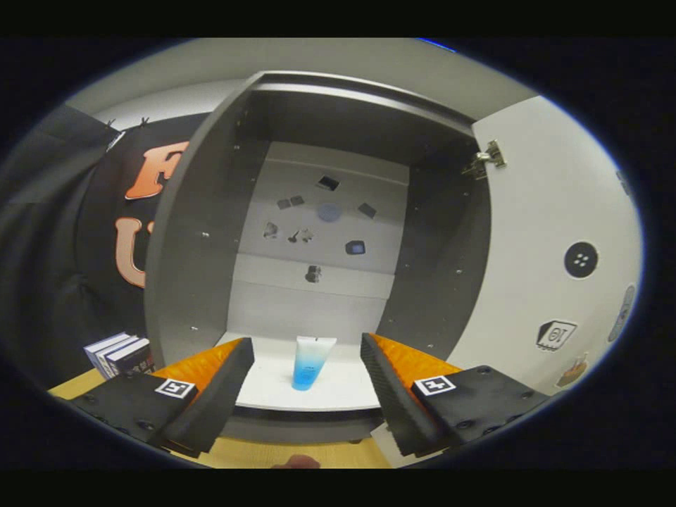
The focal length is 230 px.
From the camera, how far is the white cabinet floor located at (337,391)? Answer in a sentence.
The white cabinet floor located at (337,391) lies at roughly 31.9 centimetres from the camera.

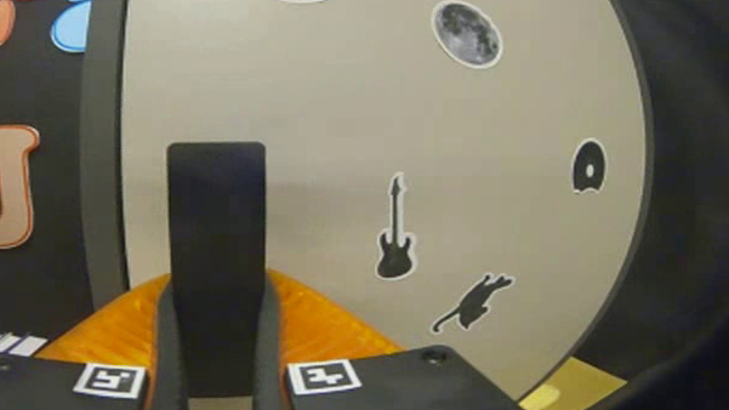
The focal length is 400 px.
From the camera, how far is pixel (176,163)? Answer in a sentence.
Pixel (176,163) lies at roughly 11.1 centimetres from the camera.

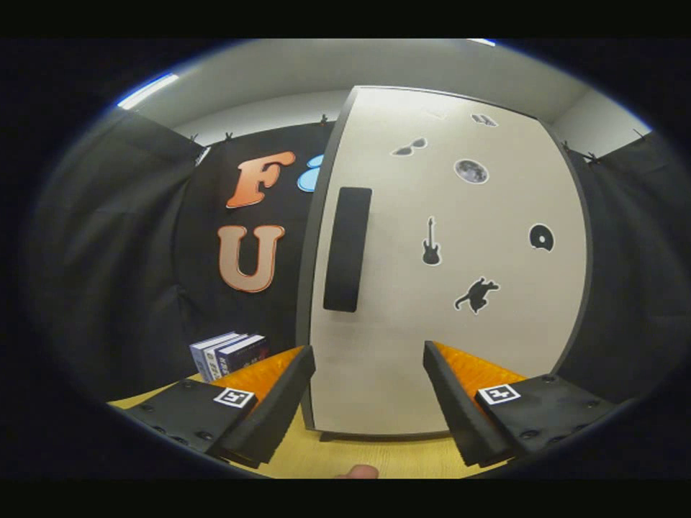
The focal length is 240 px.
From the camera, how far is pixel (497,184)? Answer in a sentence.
Pixel (497,184) lies at roughly 27.1 centimetres from the camera.

